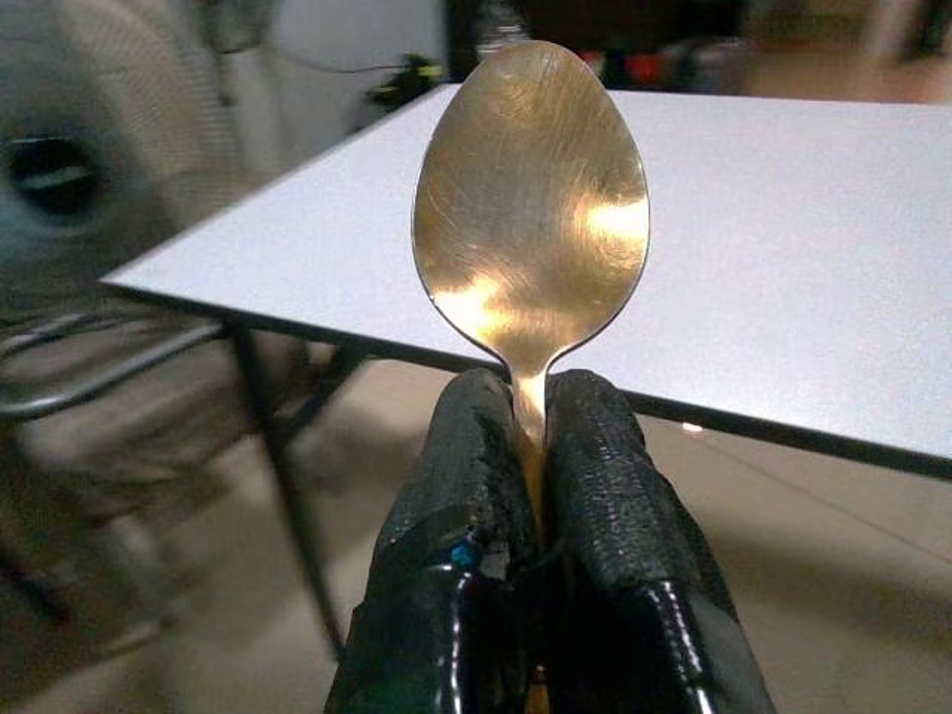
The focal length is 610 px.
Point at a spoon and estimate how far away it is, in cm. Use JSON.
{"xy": [530, 207], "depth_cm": 11.3}
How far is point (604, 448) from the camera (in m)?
0.073
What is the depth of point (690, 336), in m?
0.358
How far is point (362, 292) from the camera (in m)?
0.435
